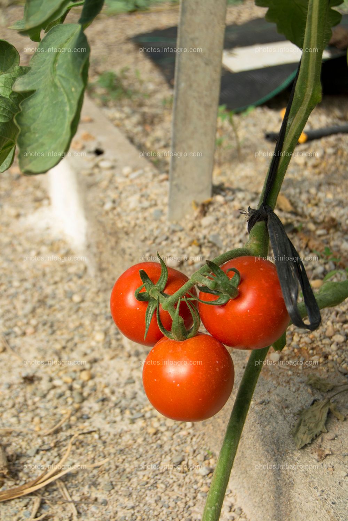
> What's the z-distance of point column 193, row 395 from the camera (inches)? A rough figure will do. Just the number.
25
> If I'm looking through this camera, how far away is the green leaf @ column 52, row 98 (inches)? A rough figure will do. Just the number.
23
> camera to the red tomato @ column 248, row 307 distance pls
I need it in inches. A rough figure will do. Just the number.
24
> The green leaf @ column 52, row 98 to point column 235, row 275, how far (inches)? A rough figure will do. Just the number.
7
